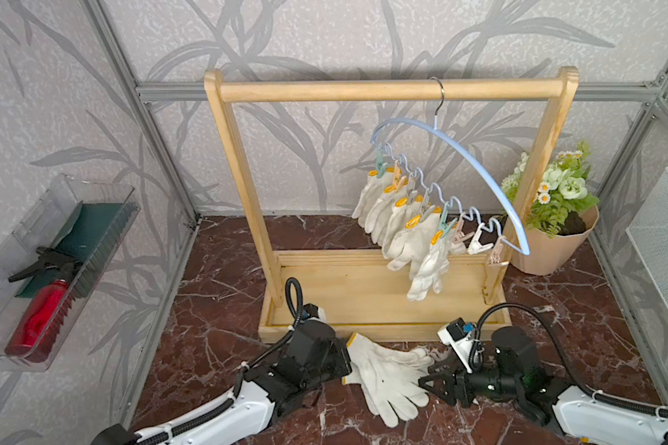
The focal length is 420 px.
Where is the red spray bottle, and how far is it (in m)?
(35, 334), 0.571 m
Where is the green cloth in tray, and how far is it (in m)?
(83, 239), 0.738 m
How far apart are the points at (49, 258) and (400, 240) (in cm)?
61.3
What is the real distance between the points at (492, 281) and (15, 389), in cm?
90.3
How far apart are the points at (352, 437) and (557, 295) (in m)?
0.609
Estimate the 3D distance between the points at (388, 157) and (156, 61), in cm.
57.4
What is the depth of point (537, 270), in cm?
108.0
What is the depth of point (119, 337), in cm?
93.2
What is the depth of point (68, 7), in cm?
77.7
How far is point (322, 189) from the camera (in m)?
1.213
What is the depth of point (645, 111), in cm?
99.6
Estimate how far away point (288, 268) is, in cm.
110.0
